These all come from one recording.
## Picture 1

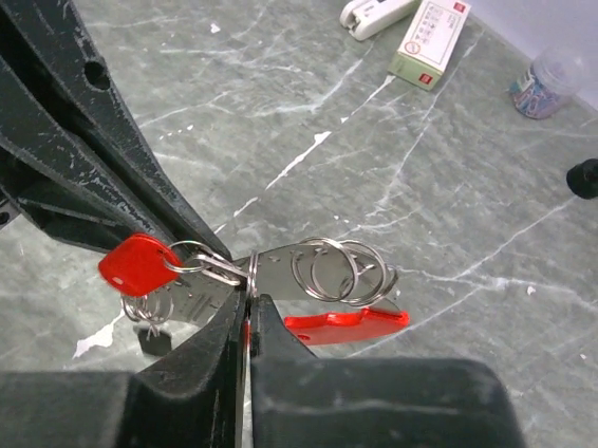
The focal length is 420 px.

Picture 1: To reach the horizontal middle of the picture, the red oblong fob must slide right.
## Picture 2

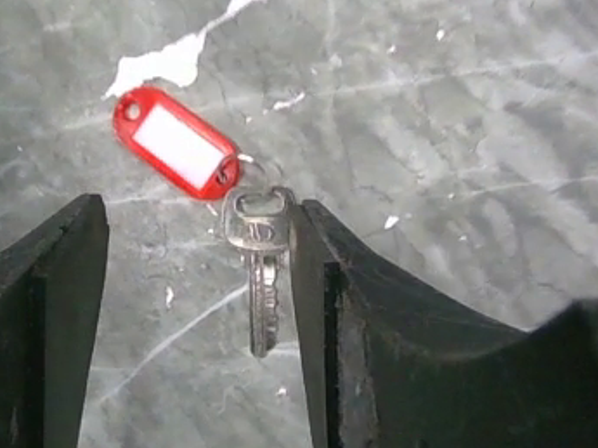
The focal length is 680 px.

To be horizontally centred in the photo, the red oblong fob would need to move right.
